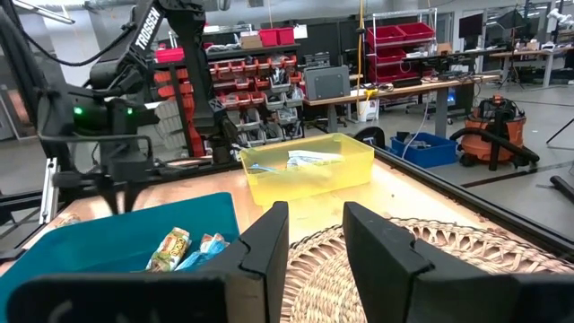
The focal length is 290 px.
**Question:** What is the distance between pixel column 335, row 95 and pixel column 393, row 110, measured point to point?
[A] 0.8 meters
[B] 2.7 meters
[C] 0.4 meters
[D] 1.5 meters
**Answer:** B

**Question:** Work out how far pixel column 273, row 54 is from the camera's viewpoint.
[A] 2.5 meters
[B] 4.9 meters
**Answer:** A

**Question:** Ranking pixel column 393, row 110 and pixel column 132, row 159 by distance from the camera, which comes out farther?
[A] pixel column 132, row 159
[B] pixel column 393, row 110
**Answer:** B

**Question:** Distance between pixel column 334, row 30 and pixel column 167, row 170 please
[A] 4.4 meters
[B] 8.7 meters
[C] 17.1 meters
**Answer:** A

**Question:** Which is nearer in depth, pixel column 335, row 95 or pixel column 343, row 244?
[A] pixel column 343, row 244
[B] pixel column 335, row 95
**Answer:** A

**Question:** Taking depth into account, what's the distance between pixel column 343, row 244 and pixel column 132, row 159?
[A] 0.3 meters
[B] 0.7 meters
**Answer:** A

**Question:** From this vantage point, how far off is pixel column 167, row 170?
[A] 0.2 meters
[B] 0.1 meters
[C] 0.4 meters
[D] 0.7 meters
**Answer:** D

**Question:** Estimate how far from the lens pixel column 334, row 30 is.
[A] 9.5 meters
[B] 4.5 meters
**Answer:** B

